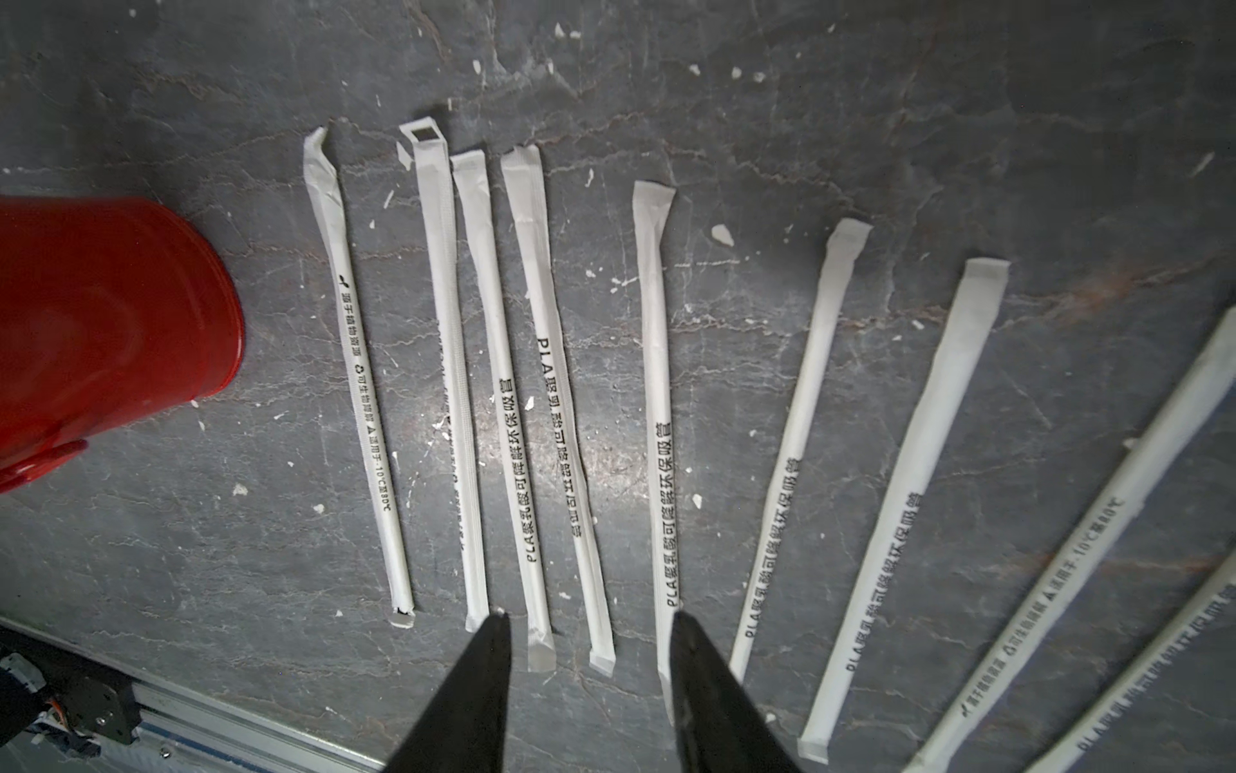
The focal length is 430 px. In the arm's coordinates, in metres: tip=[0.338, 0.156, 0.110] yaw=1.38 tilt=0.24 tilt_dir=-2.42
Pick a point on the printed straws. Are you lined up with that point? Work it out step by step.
Printed straws: at (658, 401)
Going straight down, the gripper lands at: (641, 436)
Error right in the picture: about 0.007 m
Error up in the picture: about 0.018 m
Picture right, in the arm's axes = (cos(yaw), sin(yaw)) = (cos(1.38), sin(1.38)) = (0.190, 0.982)
Picture up, in the arm's axes = (-sin(yaw), cos(yaw)) = (-0.982, 0.190)
Move = error right * picture right + error up * picture up = 0.007 * (0.190, 0.982) + 0.018 * (-0.982, 0.190) = (-0.016, 0.010) m
Target = tip + move = (0.338, 0.156) + (-0.016, 0.010) = (0.322, 0.166) m
Distance to move = sqrt((-0.016)^2 + 0.010^2) = 0.019 m
Lined up (within 0.02 m)? 0.019 < 0.02, so yes
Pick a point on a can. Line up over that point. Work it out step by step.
Can: at (100, 321)
Going straight down, the gripper lands at: (641, 436)
Error right in the picture: about -0.198 m
Error up in the picture: about 0.047 m
Picture right, in the arm's axes = (cos(yaw), sin(yaw)) = (cos(1.38), sin(1.38)) = (0.190, 0.982)
Picture up, in the arm's axes = (-sin(yaw), cos(yaw)) = (-0.982, 0.190)
Move = error right * picture right + error up * picture up = -0.198 * (0.190, 0.982) + 0.047 * (-0.982, 0.190) = (-0.084, -0.186) m
Target = tip + move = (0.338, 0.156) + (-0.084, -0.186) = (0.254, -0.030) m
Distance to move = sqrt((-0.084)^2 + (-0.186)^2) = 0.204 m
Lined up before the move (within 0.02 m)? 0.204 >= 0.02, so no
